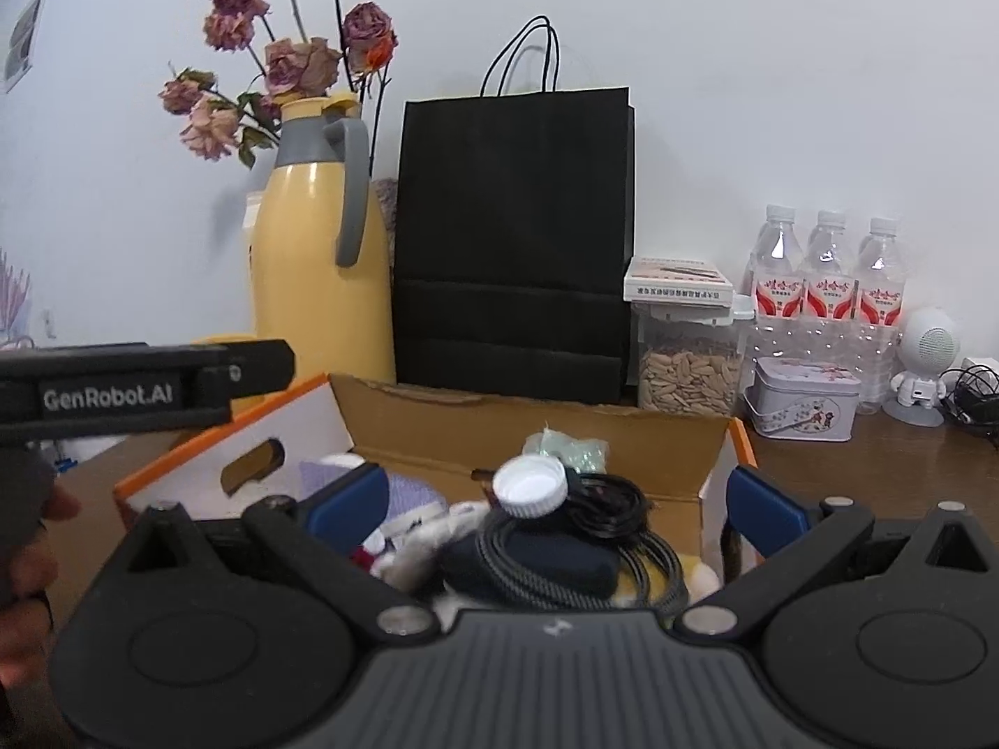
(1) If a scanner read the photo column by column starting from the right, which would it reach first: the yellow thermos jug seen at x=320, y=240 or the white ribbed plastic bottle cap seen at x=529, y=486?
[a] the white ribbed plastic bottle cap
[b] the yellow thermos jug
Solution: a
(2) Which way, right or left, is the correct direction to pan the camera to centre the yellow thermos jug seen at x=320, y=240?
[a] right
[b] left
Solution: b
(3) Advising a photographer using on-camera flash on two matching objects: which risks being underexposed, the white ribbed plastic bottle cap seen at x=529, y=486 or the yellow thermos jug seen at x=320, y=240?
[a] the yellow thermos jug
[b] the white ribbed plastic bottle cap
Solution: a
